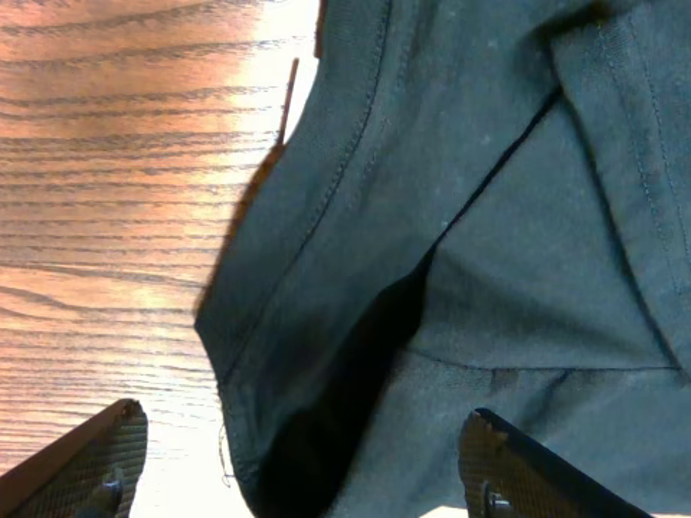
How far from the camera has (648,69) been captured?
0.509 ft

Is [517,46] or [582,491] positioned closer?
[582,491]

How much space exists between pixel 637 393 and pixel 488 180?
11.7 cm

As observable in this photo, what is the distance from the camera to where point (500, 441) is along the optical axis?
3.12 inches

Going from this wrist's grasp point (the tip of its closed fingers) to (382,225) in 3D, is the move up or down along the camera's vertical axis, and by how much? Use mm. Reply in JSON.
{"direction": "up", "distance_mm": 45}

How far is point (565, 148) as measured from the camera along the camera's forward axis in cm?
16.2

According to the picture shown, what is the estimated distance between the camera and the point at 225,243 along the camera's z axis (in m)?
0.152

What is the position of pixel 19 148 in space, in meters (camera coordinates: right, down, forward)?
(-0.095, -0.032, 0.128)

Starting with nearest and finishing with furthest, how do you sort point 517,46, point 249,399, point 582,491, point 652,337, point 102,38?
point 582,491 → point 102,38 → point 517,46 → point 249,399 → point 652,337

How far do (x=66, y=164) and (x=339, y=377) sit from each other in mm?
116

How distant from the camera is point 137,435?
89 mm

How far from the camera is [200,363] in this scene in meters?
0.165

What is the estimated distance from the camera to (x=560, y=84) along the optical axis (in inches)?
6.02

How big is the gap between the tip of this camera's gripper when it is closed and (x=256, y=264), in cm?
7.1

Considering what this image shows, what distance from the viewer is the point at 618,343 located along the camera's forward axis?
191 mm

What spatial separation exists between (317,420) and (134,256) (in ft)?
0.297

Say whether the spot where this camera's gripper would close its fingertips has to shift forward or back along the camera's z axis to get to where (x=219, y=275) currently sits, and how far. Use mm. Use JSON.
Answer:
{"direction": "forward", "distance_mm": 59}

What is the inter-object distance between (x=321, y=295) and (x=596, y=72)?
113mm

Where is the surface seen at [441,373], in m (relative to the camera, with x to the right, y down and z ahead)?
(0.035, 0.043, 0.177)

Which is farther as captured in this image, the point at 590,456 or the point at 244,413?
the point at 590,456

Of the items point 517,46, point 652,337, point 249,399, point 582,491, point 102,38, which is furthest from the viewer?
point 652,337

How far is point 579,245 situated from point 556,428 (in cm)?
7.8

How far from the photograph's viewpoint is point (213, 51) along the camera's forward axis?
13.1cm

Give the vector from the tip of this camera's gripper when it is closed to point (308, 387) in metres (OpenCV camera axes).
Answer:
(-0.005, 0.014, 0.079)

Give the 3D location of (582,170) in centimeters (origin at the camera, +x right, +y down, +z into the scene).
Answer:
(8.0, -3.0, 16.5)

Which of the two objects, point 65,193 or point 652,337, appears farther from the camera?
point 652,337

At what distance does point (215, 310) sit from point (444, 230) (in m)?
0.083
